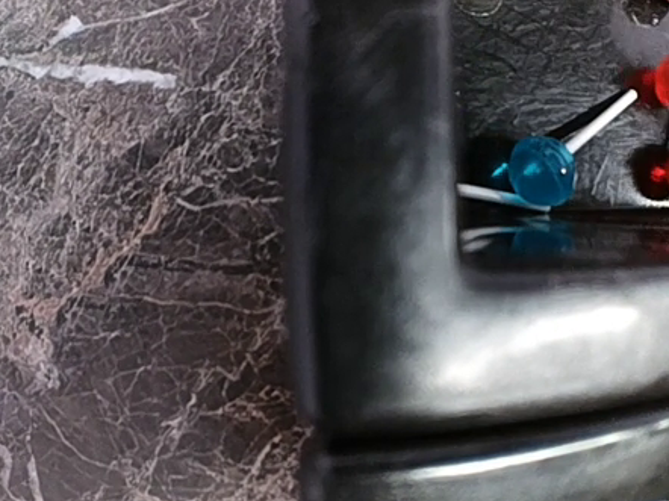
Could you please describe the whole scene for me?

A glossy black tray or container sits on a dark brownish surface with pale, marble-like veins. Inside it, near the corner, is a translucent blue rounded piece with a white stick beside it, and something red is partly visible at the right edge. Light reflects brightly off the container's smooth rim.

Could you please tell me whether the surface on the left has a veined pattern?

Yes, the surface on the left has a veined, marble-like pattern.

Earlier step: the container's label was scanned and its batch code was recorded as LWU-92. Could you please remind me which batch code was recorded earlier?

The recorded batch code was LWU-92.

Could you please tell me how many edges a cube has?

Twelve edges

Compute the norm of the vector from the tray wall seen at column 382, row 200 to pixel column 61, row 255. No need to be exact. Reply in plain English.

The real-world distance between the tray wall seen at column 382, row 200 and pixel column 61, row 255 is approximately 5 inches.

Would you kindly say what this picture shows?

It shows a close view of the corner of a shiny black container holding small colourful items, resting on a marble-patterned surface.

